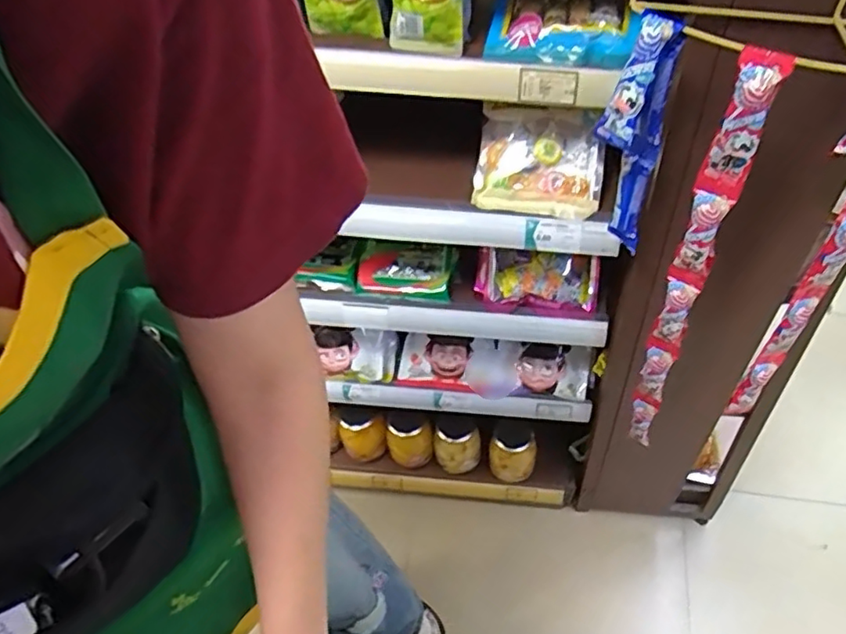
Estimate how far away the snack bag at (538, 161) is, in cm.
76.8
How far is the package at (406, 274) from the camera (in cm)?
93.1
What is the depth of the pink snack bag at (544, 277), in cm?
91.2
